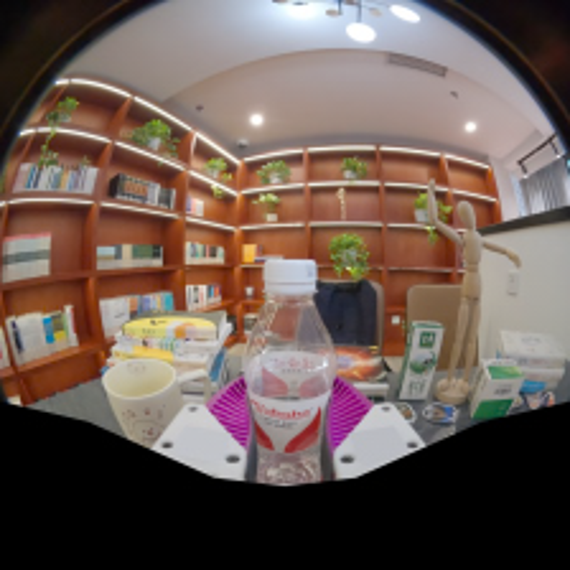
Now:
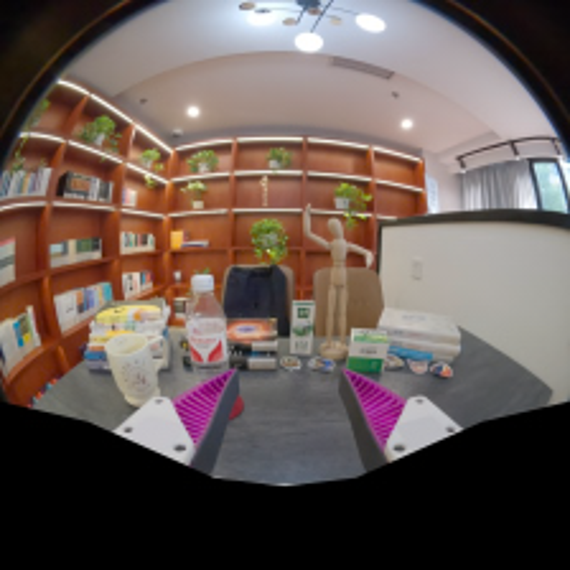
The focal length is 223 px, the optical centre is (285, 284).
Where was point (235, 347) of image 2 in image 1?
hidden
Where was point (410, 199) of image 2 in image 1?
[486, 210]
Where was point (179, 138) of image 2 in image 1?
[246, 149]
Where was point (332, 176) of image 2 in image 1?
[409, 187]
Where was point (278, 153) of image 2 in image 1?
[352, 163]
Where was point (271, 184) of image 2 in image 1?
[347, 196]
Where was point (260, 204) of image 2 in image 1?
[338, 217]
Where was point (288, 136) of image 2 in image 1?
[360, 144]
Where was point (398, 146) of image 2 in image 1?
[466, 153]
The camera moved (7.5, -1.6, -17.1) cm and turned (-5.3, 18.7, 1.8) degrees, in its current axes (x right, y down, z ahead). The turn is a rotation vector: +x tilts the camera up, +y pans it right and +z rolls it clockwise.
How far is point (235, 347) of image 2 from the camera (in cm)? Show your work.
Same point in image 1: hidden, so can't triangulate
Depth by eye ≈ 48.8 cm
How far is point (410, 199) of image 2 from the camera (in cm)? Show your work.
Same point in image 1: (486, 210)
Lens distortion: too large to triangulate
Depth by eye ≈ 233.7 cm
